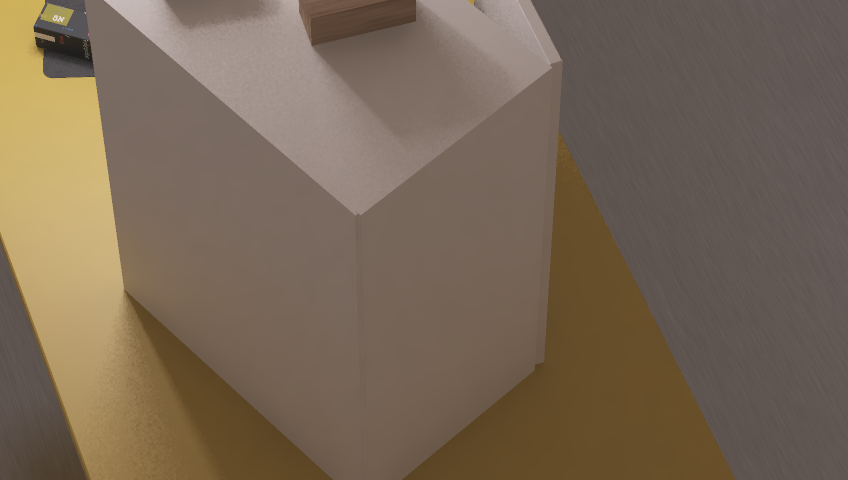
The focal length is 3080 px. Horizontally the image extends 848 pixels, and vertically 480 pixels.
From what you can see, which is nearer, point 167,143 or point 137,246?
point 167,143

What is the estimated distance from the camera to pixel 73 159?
145.50 inches

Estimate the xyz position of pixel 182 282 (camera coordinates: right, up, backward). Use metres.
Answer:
(-0.269, -0.047, -3.429)

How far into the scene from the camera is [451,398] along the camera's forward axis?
340.0cm

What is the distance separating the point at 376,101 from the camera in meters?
3.046

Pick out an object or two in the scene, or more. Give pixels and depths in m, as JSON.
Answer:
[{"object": "box", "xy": [63, 31], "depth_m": 3.756}]

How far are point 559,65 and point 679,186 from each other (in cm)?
154.2

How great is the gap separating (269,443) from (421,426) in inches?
7.48

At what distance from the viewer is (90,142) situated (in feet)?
12.173

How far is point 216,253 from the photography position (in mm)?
3299

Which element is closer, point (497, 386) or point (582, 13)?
point (497, 386)

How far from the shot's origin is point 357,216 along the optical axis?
2.970 metres

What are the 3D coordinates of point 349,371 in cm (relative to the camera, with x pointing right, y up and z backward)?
(-7.8, -13.7, -321.3)

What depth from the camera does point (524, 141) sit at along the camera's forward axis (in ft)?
10.266

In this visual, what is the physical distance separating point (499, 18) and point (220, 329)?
1.640 ft

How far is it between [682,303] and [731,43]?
1.624 ft

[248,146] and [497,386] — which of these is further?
[497,386]

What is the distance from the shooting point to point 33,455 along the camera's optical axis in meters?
4.327
